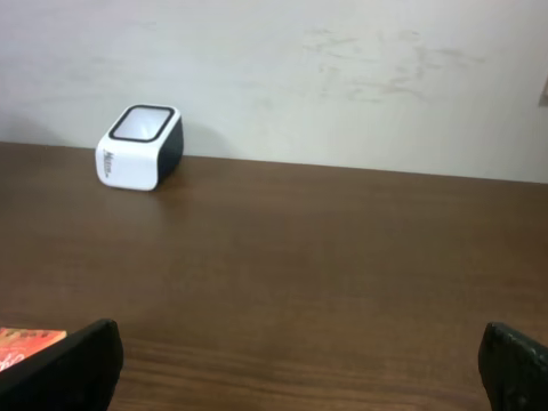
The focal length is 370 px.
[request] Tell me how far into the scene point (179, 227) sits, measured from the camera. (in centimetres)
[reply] 45.7 cm
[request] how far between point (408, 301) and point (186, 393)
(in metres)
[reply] 0.211 m
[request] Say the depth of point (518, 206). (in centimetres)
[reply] 52.2 cm
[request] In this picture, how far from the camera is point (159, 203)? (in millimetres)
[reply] 507 mm
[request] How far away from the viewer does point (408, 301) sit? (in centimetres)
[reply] 34.8 cm
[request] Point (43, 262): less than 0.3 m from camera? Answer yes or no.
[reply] no
